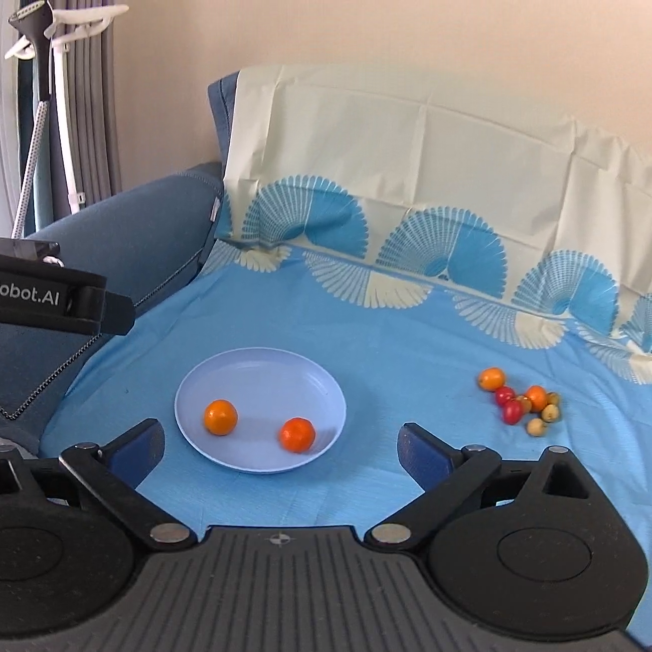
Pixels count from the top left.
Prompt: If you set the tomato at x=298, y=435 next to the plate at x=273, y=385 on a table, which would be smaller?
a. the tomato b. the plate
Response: a

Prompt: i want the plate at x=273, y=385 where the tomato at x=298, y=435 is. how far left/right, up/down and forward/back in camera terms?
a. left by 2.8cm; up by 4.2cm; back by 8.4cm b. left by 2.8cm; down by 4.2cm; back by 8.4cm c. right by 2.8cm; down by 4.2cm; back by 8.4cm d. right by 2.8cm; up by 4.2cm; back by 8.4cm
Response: c

